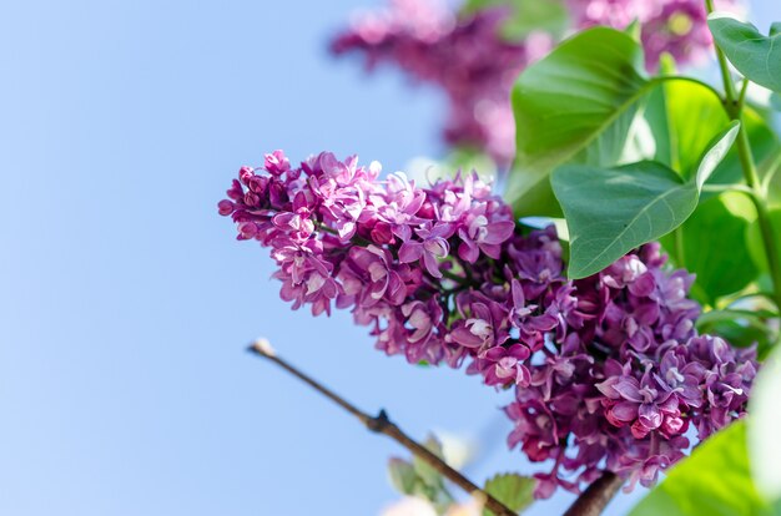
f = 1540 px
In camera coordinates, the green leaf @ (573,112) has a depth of 49.8cm.
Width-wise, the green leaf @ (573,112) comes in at 4.1cm.
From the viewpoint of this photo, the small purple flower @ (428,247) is 40.5cm away.
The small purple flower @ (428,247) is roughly 1.6cm across.
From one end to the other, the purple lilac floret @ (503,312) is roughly 14.8cm.
